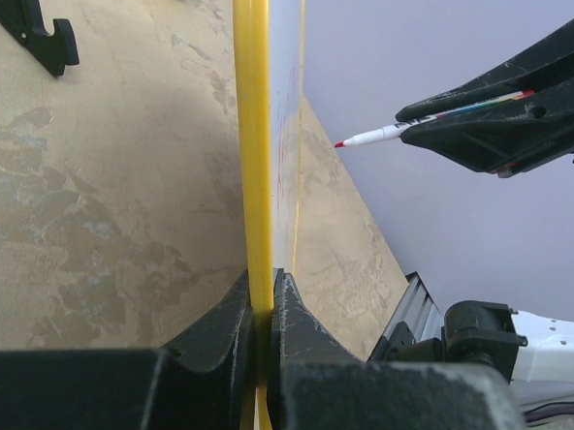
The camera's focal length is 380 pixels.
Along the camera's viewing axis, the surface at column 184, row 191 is 0.344 meters out.
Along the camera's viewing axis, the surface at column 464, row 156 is 0.272 meters out.
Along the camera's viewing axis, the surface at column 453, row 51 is 0.637 meters out.
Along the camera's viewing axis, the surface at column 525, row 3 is 0.581 meters out.
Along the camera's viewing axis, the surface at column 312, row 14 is 0.729 meters out.
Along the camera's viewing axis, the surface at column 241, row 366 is 0.090 meters out.
